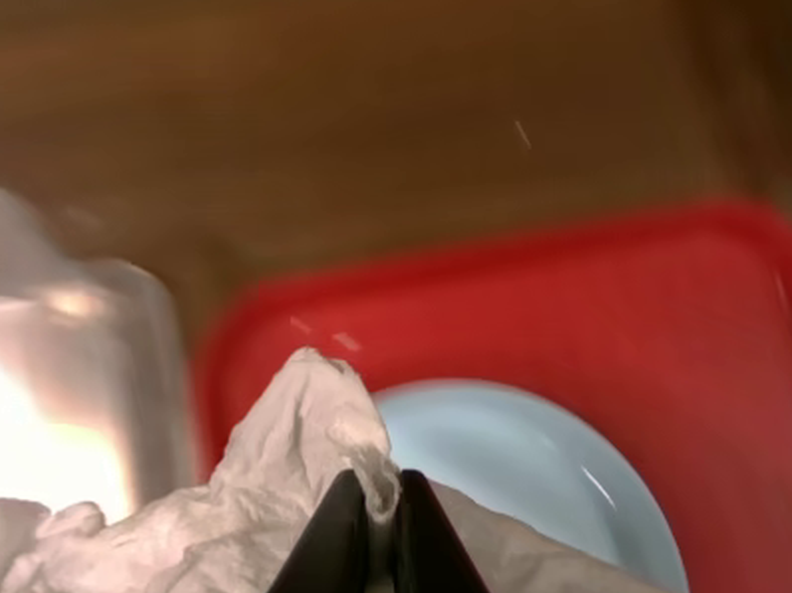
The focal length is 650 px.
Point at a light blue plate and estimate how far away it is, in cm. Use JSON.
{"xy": [490, 440], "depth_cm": 27.7}
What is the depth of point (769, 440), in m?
0.287
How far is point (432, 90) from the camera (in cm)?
32.3
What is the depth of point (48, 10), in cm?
32.6
